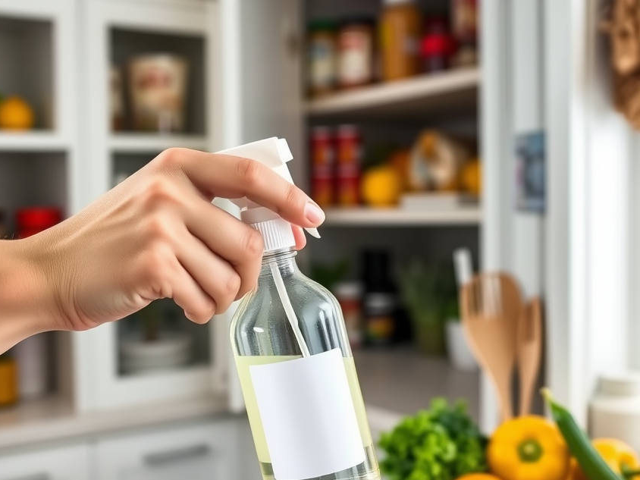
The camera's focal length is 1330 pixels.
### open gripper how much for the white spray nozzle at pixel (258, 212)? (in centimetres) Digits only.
4.2

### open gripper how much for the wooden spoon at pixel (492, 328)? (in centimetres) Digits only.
5.4

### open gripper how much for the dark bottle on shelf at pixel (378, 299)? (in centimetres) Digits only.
5.2

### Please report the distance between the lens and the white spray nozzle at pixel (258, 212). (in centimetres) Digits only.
85.3

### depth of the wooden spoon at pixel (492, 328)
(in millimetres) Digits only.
1387

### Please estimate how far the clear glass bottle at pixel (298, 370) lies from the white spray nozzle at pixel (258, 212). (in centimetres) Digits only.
10.5

